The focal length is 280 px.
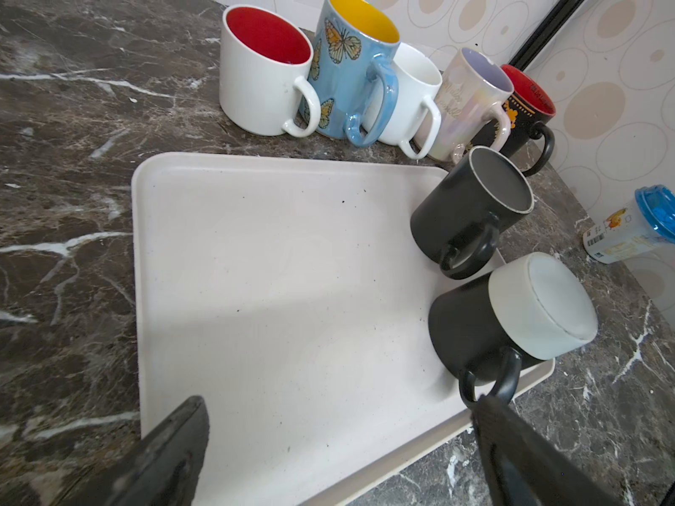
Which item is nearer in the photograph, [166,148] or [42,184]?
[42,184]

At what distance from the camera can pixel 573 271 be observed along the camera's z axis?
17.17 inches

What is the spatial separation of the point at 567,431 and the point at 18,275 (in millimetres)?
472

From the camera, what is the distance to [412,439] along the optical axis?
219 millimetres

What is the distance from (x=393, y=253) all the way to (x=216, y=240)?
175 mm

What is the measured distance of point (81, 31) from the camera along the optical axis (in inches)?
11.43

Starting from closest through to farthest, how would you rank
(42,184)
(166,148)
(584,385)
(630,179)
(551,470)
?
(551,470)
(42,184)
(166,148)
(584,385)
(630,179)

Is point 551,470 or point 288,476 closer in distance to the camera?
point 551,470

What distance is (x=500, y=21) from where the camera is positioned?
0.62 meters

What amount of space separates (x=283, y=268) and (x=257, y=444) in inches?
4.74

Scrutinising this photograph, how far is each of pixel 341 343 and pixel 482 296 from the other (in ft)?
0.40

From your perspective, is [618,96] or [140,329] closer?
[140,329]

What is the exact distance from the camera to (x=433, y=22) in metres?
0.58

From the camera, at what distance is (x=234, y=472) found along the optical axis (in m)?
0.17

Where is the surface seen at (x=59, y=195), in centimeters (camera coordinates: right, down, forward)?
(-20.2, -3.9, 21.0)

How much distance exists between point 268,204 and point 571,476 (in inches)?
10.14

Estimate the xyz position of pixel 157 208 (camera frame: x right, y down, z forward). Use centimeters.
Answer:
(-14.3, -3.3, 22.9)

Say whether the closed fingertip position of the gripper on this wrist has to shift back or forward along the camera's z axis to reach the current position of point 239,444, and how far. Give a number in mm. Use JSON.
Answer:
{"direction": "forward", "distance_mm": 83}

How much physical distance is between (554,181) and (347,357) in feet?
1.96

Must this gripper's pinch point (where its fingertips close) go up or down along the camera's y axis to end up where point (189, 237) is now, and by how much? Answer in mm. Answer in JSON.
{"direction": "up", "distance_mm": 63}

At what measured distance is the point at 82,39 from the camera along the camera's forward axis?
0.29 m

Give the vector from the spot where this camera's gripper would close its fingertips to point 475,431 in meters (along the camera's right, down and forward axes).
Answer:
(0.046, 0.005, 0.000)

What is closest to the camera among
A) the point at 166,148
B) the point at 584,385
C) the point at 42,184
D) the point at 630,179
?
the point at 42,184

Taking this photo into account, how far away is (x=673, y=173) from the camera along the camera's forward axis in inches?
19.91

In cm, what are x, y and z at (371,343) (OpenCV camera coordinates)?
(2.9, 7.3, 24.5)

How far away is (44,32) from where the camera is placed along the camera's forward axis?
0.27 meters

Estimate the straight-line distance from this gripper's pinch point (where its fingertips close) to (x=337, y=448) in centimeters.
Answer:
12.8
